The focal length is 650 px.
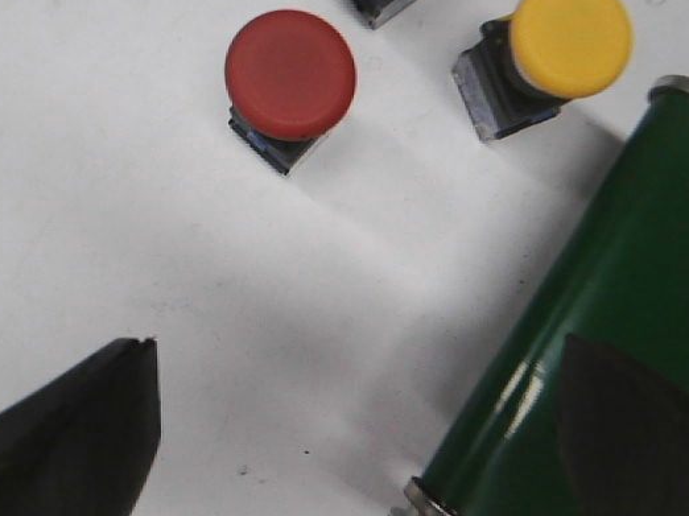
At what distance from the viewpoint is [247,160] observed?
0.850ft

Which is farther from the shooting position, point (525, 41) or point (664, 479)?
point (525, 41)

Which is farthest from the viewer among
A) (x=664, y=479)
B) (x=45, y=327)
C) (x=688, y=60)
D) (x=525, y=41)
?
(x=688, y=60)

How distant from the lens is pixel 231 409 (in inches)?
10.13

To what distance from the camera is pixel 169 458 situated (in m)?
0.255

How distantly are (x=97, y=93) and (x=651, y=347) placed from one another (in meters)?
0.218

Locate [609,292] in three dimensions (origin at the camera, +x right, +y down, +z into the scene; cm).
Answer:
(8.2, 1.1, 19.9)

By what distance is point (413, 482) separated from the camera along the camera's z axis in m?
0.204

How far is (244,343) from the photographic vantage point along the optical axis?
0.258 metres

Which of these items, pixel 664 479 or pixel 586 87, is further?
pixel 586 87

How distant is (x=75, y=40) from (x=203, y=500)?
185 millimetres

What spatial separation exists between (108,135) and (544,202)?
0.584ft

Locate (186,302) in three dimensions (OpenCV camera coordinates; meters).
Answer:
(-0.062, 0.017, 0.256)

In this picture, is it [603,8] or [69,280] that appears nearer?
[603,8]

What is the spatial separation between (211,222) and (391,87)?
92 mm

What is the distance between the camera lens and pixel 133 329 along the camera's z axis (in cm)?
25.4

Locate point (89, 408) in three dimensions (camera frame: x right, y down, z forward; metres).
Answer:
(-0.033, 0.020, 0.087)

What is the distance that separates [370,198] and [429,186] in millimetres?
25

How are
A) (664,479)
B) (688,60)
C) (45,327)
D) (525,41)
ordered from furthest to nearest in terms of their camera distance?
(688,60)
(45,327)
(525,41)
(664,479)

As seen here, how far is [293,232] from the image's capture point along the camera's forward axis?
260 mm

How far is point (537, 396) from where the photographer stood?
0.647ft

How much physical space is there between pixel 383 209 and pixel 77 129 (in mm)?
123

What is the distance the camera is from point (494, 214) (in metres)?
0.268
